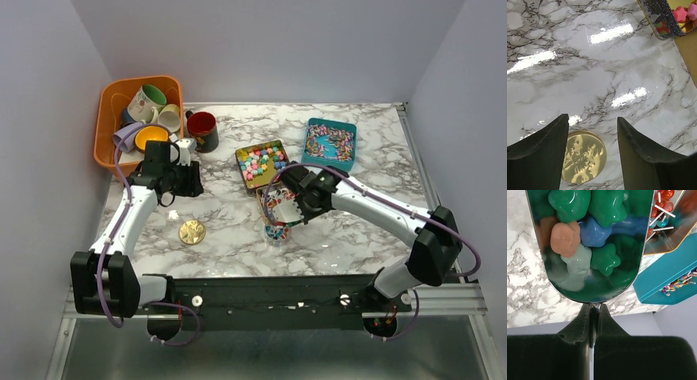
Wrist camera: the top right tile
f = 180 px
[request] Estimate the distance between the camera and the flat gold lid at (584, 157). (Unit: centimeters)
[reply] 27.2 centimetres
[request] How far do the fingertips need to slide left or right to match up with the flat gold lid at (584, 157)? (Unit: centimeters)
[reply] 1.6 centimetres left
